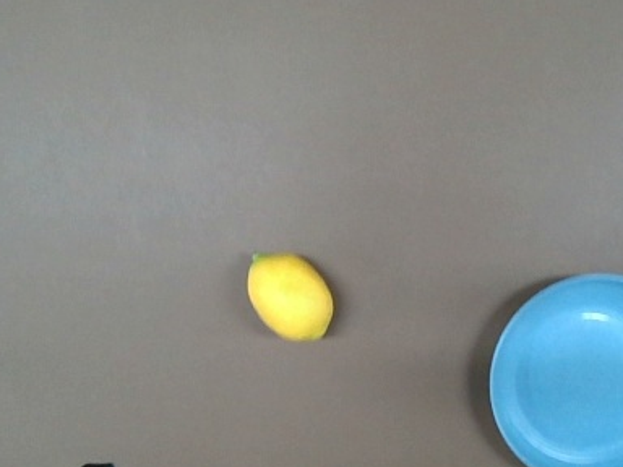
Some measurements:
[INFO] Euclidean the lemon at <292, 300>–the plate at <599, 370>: 29.7cm.
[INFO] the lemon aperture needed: 7.3cm.
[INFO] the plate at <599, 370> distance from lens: 59.0cm.
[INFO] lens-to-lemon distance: 54.1cm.
